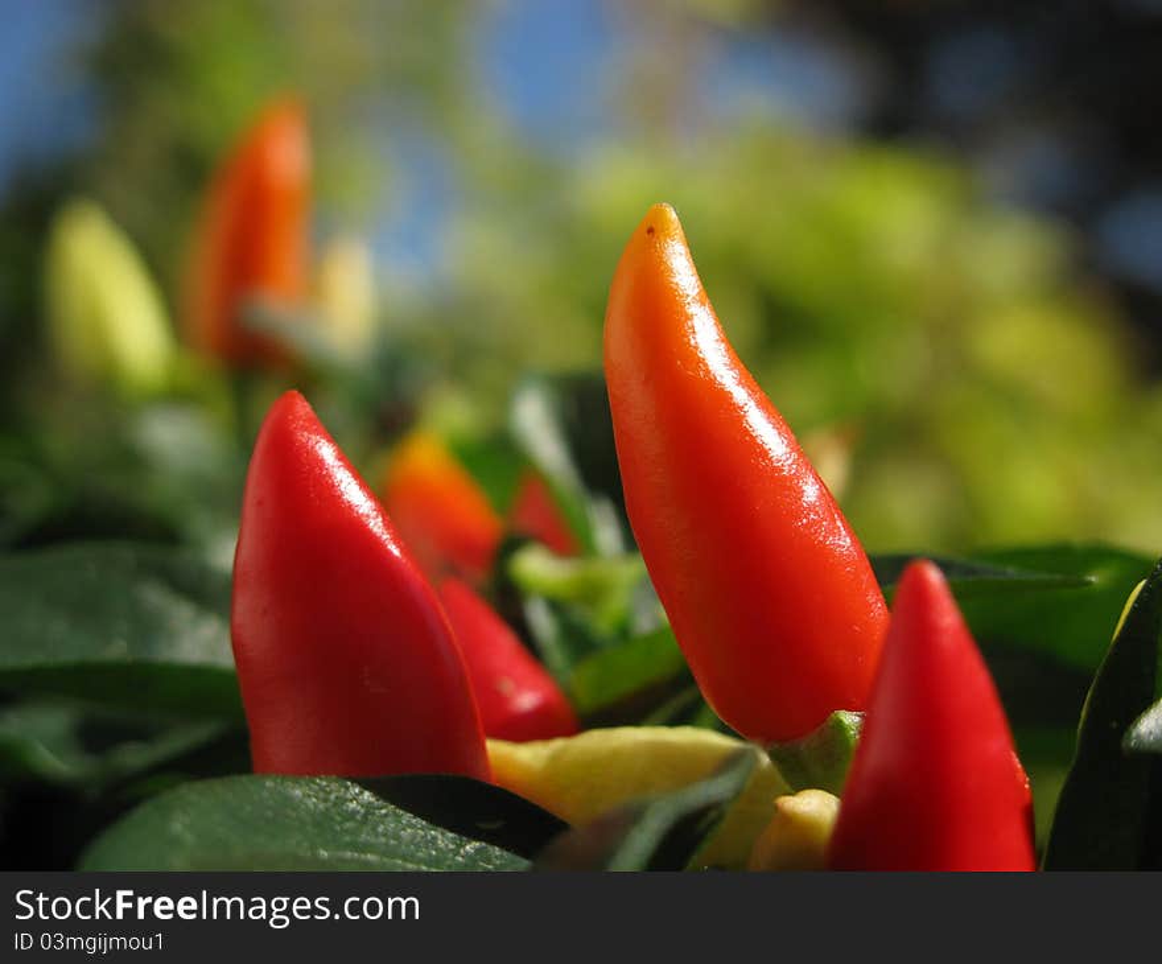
more distant: the green leaf at pixel (285, 832) or pixel (83, 590):
pixel (83, 590)
pixel (83, 590) → the green leaf at pixel (285, 832) length:
7.4 cm
depth reading for pixel (547, 707):
18.4 cm
pixel (767, 441) range from camera:
15.5 cm
distance pixel (547, 707) to pixel (767, 441):
4.1 cm
depth at pixel (1115, 820):
14.8 cm
